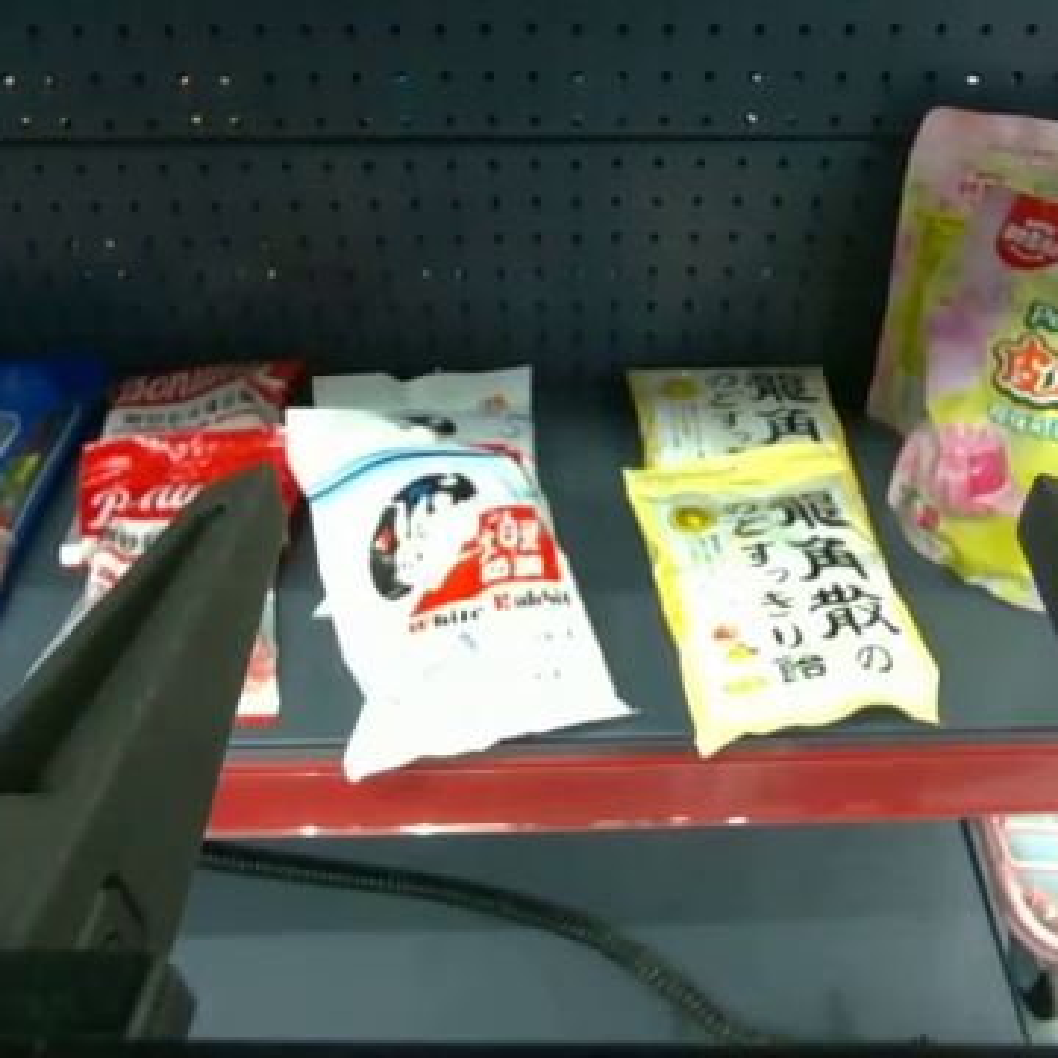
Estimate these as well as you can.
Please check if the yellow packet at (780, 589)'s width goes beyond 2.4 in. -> Yes
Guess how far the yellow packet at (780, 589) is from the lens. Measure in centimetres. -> ~48.4 cm
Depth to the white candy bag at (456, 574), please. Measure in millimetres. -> ~458 mm
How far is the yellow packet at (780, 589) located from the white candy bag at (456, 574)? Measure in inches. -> ~6.3 in
